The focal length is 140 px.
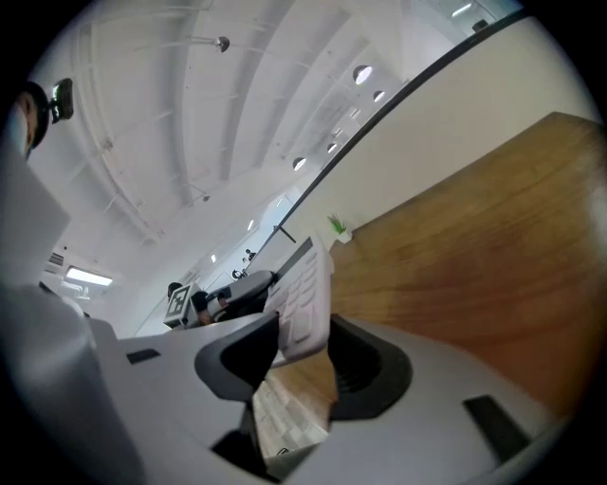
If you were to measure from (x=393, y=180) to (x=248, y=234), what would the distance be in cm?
512.1

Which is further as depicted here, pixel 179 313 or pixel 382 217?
pixel 382 217

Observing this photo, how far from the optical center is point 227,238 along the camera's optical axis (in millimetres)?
4532

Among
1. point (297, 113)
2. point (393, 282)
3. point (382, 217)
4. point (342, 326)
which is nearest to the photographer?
point (342, 326)

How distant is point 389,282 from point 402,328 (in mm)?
104

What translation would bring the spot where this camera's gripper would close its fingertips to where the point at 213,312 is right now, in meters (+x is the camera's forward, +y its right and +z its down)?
(0.064, -0.121, 0.046)

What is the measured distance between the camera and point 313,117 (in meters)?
3.966

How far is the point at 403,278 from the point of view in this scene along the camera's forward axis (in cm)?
23.7

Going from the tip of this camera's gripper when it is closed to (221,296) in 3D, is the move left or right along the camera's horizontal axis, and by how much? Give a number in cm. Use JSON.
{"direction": "left", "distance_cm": 11.4}

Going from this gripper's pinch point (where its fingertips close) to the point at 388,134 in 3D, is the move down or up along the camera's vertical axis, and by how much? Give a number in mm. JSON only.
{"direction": "up", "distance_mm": 368}

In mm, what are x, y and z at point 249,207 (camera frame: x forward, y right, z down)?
(4560, -1824, -1152)

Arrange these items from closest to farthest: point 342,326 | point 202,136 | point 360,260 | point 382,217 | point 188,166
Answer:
1. point 342,326
2. point 360,260
3. point 382,217
4. point 202,136
5. point 188,166

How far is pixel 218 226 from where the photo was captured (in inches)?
167.33

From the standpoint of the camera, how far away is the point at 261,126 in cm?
323.7

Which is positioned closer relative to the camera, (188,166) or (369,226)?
(369,226)

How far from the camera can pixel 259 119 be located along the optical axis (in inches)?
118.25

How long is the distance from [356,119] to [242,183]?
15.650 feet

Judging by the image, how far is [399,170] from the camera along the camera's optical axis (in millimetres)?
372

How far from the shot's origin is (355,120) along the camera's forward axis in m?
4.223

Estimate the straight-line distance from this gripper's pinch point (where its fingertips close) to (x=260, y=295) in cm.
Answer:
11.0

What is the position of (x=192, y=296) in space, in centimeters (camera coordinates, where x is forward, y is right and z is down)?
(16.7, -16.1, 7.9)

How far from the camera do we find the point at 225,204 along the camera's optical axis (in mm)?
4131

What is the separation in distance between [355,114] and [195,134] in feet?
17.042

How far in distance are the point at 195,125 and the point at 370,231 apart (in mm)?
3548

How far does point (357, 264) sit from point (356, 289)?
96mm

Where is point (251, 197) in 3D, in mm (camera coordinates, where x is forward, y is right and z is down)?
(4523, -1759, -1501)

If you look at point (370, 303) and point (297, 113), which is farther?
point (297, 113)
